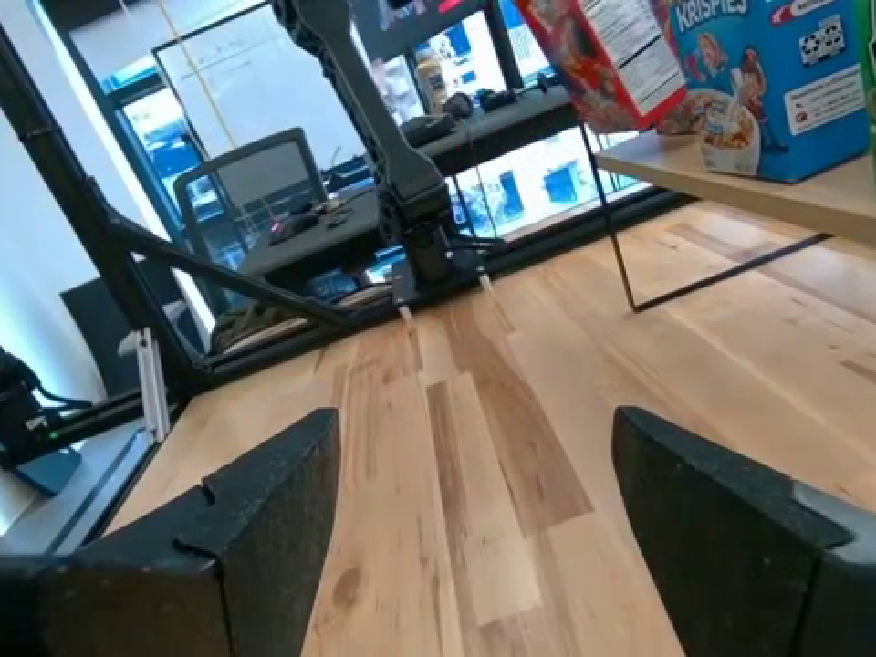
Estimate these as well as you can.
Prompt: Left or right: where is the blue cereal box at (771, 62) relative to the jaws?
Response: Right.

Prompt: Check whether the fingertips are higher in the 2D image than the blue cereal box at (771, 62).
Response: No.

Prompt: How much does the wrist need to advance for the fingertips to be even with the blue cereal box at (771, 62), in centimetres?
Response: 16.8 centimetres.

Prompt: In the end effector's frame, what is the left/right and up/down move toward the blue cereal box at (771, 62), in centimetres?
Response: Right: 13.0 centimetres / up: 7.3 centimetres.

